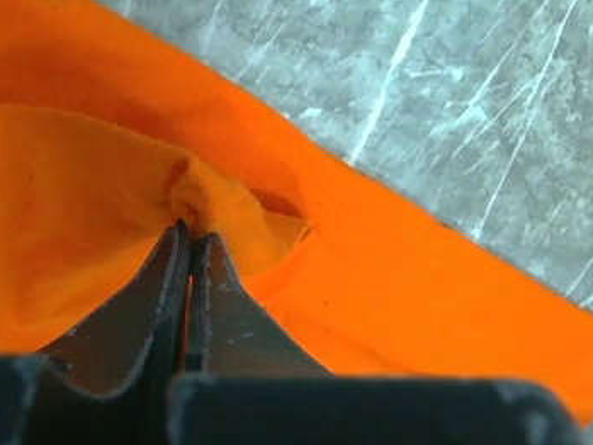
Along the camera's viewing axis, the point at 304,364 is 8.0 centimetres out.
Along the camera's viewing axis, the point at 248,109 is 23.7 centimetres out.
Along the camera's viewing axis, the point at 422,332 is 37.4 centimetres out.
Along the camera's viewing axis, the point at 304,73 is 25.5 centimetres out.
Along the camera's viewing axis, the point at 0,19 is 17.2 centimetres out.
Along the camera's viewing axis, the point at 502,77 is 32.3 centimetres out.
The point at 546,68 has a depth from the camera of 34.0 centimetres.
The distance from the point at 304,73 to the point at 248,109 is 3.2 centimetres.
